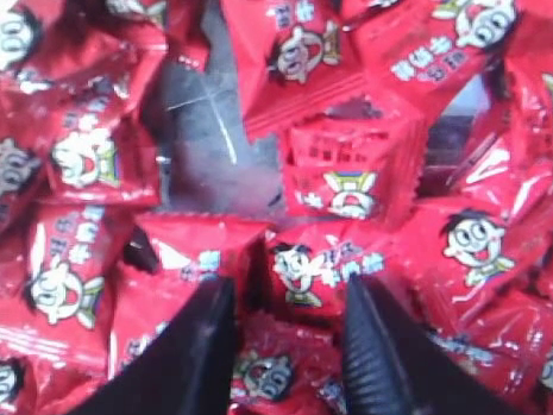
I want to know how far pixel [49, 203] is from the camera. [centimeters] It's 13.0 cm away.
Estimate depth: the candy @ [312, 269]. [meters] 0.133 m from the camera.
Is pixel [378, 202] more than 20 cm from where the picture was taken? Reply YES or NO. NO.
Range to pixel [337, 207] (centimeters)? It's 12.1 cm away.
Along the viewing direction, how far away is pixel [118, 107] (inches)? It's about 4.8 in away.
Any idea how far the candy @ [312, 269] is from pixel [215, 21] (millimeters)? Roughly 59 mm.
